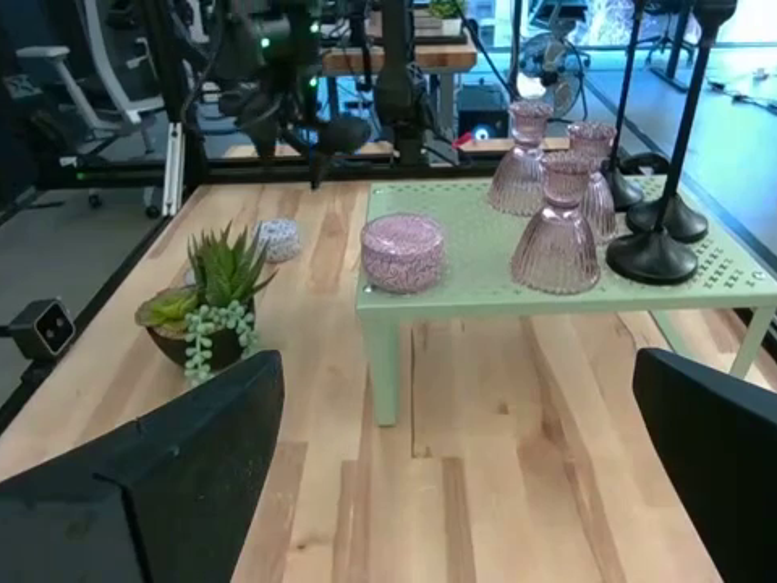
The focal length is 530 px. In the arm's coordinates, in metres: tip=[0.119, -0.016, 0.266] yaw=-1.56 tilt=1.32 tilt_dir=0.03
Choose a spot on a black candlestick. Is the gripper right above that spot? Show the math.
Black candlestick: at (658, 261)
Where the gripper would land: below the image
Gap right in the image ~ 0.159 m
Gap up in the image ~ 0.262 m
Image right, in the arm's axes = (cos(yaw), sin(yaw)) = (cos(-1.56), sin(-1.56)) = (0.011, -1.000)
Image up, in the arm's axes = (-sin(yaw), cos(yaw)) = (1.000, 0.011)
Move = gap right * image right + gap up * image up = 0.159 * (0.011, -1.000) + 0.262 * (1.000, 0.011) = (0.264, -0.156) m
New position = tip + move = (0.119, -0.016) + (0.264, -0.156) = (0.383, -0.172) m
Distance to move = sqrt(0.264**2 + (-0.156)**2) = 0.307 m
Lined up (within 0.02 m)? 0.307 >= 0.02, so no
